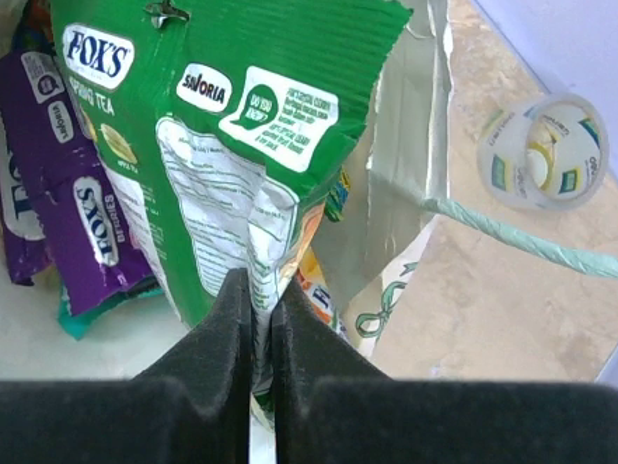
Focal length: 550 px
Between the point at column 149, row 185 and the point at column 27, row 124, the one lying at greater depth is the point at column 27, row 124.
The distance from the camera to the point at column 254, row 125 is 4.6 in.
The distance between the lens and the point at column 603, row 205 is 21.4 in.
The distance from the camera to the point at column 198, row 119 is 4.8 in.
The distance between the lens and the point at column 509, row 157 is 17.8 in.
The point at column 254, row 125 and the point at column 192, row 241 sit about 1.7 in from each other.
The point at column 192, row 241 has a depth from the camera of 5.7 in.
